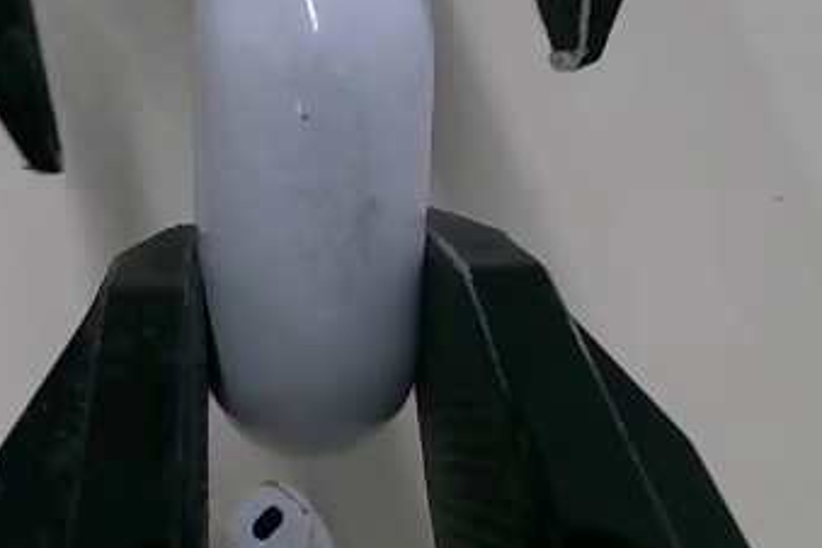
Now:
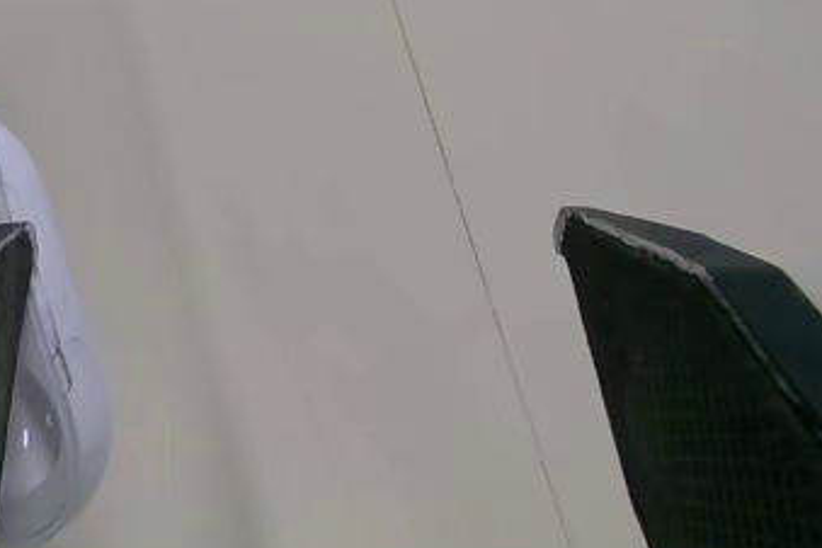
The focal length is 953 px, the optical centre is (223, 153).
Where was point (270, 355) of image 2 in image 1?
[669, 72]
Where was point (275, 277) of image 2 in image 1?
out of view
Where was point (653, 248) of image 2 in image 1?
on the gripper
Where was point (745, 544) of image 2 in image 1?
on the gripper
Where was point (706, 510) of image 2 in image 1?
on the gripper
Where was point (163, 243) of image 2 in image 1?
out of view
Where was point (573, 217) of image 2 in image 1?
on the gripper
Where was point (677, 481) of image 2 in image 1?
on the gripper
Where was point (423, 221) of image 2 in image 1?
out of view
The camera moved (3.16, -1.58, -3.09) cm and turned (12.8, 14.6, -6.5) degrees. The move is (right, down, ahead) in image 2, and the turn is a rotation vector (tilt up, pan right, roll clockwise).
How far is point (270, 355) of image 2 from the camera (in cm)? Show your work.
Same point in image 1: (669, 72)
Lens distortion: small
With the camera's turn undone = (669, 72) rotated by (-12.8, -14.6, 6.5) degrees = (396, 319)
Parallax in x = 396 - 270 = 126 px
Pixels from centre = 396 - 223 = 173 px
Depth = (focal length * move right - pixels from centre * move ahead) / parallax = (953 * 3.16 - 173 * (-3.09)) / 126 = (3011.48 - (-534.57)) / 126 = 3546.05 / 126 = 28.1 cm
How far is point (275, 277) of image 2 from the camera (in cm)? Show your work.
Same point in image 1: out of view, so can't triangulate
Depth by eye ~ 28.9 cm
